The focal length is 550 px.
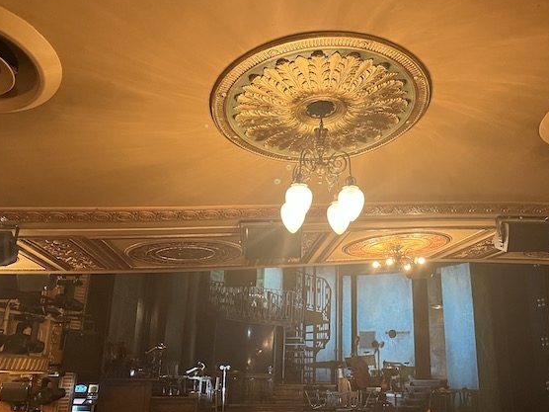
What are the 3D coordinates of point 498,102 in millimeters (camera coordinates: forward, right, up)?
(3688, 1546, 717)

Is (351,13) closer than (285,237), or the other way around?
(351,13)

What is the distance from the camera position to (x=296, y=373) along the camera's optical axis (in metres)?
18.7

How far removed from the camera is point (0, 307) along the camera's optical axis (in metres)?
10.4

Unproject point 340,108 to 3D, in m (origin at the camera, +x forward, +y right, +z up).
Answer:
(3.74, 0.45, 0.67)

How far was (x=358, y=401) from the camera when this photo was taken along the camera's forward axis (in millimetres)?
12006

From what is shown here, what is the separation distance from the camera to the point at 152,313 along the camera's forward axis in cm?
1734

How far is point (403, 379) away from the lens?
1528 cm

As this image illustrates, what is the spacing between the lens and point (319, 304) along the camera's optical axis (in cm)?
2081

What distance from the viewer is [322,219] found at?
19.8 ft

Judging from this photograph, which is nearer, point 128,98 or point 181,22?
point 181,22

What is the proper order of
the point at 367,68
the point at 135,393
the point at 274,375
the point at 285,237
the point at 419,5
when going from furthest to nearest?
the point at 274,375 > the point at 135,393 > the point at 285,237 > the point at 367,68 > the point at 419,5

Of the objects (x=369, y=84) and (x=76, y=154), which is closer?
(x=369, y=84)

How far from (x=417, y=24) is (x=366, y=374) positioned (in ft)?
34.4

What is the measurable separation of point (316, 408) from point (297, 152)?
8.79 m

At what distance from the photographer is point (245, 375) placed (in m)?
16.0

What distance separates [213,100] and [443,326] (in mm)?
15351

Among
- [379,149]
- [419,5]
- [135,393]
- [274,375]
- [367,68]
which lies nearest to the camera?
[419,5]

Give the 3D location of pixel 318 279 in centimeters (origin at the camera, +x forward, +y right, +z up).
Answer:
(2073, 167, -274)

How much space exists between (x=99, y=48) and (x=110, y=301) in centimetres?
1163

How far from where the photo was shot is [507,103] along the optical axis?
3695mm

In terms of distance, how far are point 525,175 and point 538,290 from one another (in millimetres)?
10607

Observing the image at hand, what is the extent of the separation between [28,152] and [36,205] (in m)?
1.27
